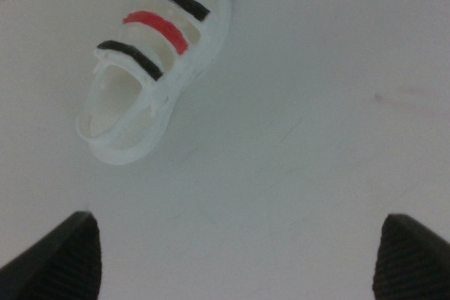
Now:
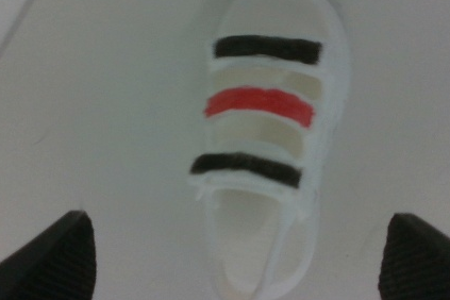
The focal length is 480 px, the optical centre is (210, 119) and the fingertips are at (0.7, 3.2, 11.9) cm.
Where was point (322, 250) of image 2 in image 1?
[159, 149]
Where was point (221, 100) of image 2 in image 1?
[137, 15]
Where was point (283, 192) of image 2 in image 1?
[147, 80]
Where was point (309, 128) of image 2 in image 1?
[180, 56]
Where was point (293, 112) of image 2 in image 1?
[175, 41]
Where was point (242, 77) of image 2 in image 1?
[156, 9]
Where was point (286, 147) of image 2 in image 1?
[162, 60]
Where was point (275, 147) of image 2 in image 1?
[155, 55]
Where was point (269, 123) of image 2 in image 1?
[158, 41]
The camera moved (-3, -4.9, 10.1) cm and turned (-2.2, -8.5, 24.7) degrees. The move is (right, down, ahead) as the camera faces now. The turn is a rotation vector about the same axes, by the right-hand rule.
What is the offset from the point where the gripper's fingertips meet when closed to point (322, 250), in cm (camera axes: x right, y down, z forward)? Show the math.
Match in image 1: (159, 149)
Lens distortion: small
Without the rotation = (159, 149) rotated by (2.2, 8.5, -24.7) degrees = (241, 134)
Parallax in y = 134 - 250 = -116 px
Pixels from centre = 134 - 119 = 15 px
Depth = (focal length * move down - pixels from centre * move ahead) / parallax = (480 * (-4.9) - 15 * 10.1) / (-116) = (-2352 - 151.5) / (-116) = -2503.5 / (-116) = 21.6 cm
Right of the camera = (x - centre x) * depth / focal length = (322 - 210) * 21.6 / 480 = 5.0 cm
Down from the camera = (y - centre y) * depth / focal length = (250 - 119) * 21.6 / 480 = 5.9 cm
Offset = (right, down, depth) - fingertips = (5.0, 5.9, 21.6) - (0.7, 3.2, 11.9) = (4.3, 2.7, 9.7) cm
Between the fingers? no
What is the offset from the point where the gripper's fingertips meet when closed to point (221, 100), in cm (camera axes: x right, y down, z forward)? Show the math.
Match in image 1: (137, 15)
Lens distortion: small
Without the rotation = (137, 15) rotated by (2.2, 8.5, -24.7) degrees = (166, 23)
Parallax in y = 23 - 100 = -77 px
Pixels from centre = 23 - 119 = -96 px
Depth = (focal length * move down - pixels from centre * move ahead) / parallax = (480 * (-4.9) - (-96) * 10.1) / (-77) = (-2352 - (-969.6)) / (-77) = -1382.4 / (-77) = 18.0 cm
Right of the camera = (x - centre x) * depth / focal length = (221 - 210) * 18.0 / 480 = 0.4 cm
Down from the camera = (y - centre y) * depth / focal length = (100 - 119) * 18.0 / 480 = -0.7 cm
Offset = (right, down, depth) - fingertips = (0.4, -0.7, 18.0) - (0.7, 3.2, 11.9) = (-0.3, -3.9, 6.1) cm
Between the fingers? no
